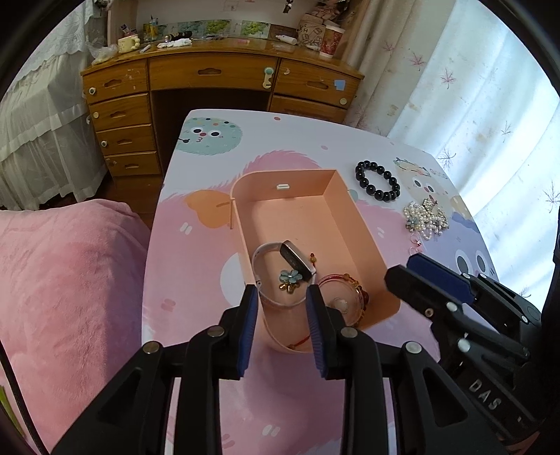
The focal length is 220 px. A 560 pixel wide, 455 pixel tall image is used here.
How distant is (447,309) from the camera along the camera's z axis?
0.260ft

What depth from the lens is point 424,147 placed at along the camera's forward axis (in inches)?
20.99

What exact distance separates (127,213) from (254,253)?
42.9cm

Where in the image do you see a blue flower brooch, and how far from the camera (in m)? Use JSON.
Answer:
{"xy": [291, 277], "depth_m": 0.207}

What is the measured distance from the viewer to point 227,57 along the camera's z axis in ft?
1.810

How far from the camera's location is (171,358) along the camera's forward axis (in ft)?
0.220

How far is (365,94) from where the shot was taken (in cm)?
67.5

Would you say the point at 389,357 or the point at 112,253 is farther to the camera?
the point at 112,253

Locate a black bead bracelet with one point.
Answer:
(377, 180)

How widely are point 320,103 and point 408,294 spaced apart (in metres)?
0.890

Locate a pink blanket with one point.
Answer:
(63, 273)

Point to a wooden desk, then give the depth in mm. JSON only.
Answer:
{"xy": [217, 81], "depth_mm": 629}

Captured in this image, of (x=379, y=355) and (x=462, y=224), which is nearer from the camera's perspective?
(x=379, y=355)

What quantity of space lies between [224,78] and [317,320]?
85.7 cm

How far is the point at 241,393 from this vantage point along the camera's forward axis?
5.89 inches

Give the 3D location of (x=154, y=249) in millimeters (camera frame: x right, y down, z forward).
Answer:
(-132, 13, 201)

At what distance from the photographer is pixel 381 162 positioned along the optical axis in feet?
1.253

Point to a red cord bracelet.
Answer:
(347, 280)

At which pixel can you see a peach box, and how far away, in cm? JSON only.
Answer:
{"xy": [354, 214], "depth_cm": 22.8}

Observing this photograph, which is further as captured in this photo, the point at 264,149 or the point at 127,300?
the point at 127,300

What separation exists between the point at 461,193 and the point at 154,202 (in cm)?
125.3

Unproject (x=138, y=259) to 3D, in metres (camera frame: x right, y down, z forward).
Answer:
(-0.331, 0.052, 0.429)

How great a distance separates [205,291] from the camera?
0.630 feet
